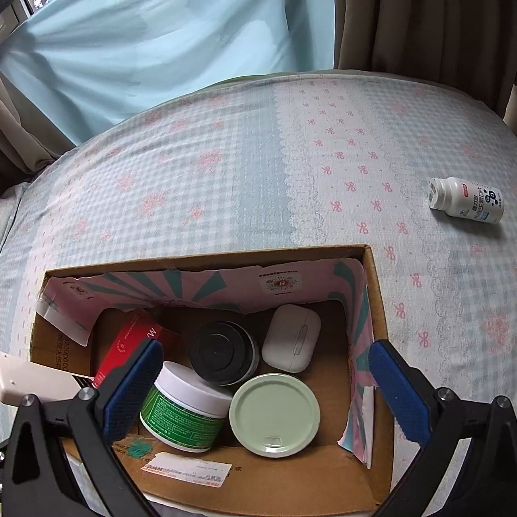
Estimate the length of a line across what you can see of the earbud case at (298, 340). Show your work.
Actual span ≈ 4.3 cm
Endpoints: (268, 330), (315, 346)
Apparent span = √((315 − 268)² + (346 − 330)²) = 50 px
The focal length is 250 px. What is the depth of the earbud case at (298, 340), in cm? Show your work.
Distance = focal length × actual span ÷ apparent span = 250 × 4.3 ÷ 50 = 21.5 cm
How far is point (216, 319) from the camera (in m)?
0.231
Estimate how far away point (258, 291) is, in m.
0.192
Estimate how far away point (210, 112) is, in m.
0.412
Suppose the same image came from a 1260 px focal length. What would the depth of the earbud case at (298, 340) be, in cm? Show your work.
Distance = focal length × actual span ÷ apparent span = 1260 × 4.3 ÷ 50 = 108.4 cm
